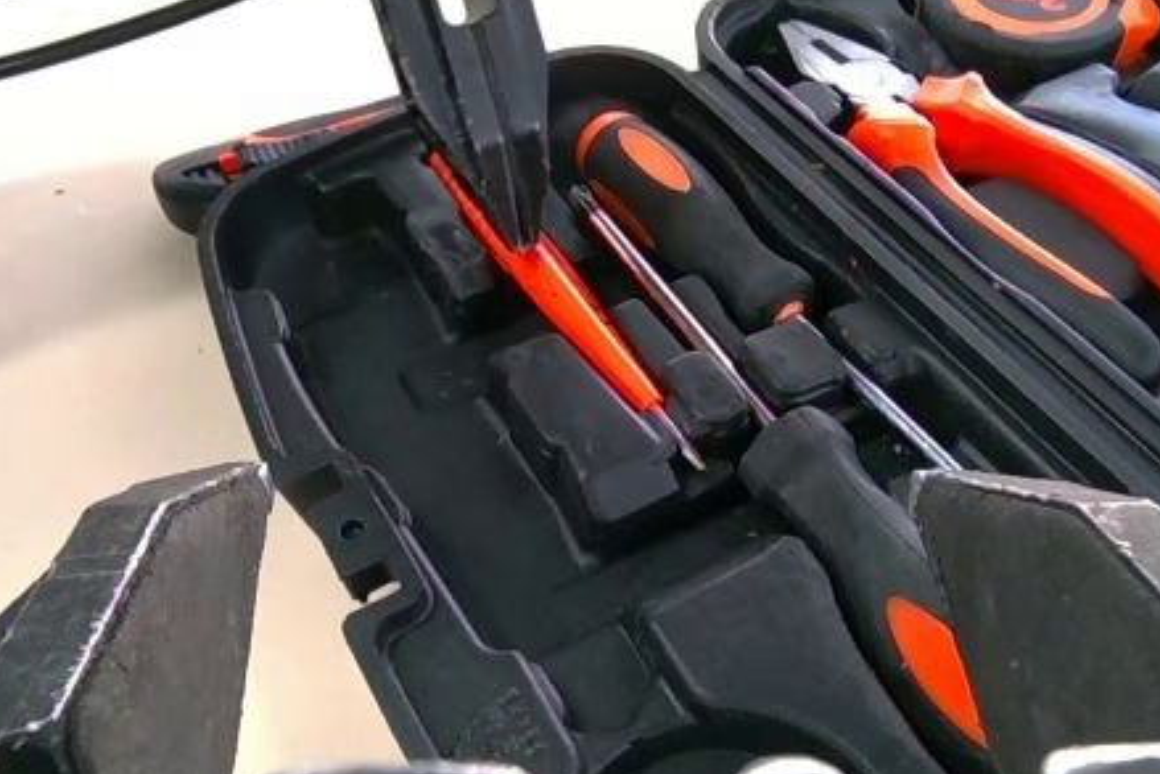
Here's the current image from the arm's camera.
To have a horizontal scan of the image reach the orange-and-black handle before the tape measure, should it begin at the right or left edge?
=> left
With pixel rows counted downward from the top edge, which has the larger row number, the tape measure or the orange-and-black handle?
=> the orange-and-black handle
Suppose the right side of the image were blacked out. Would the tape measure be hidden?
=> yes
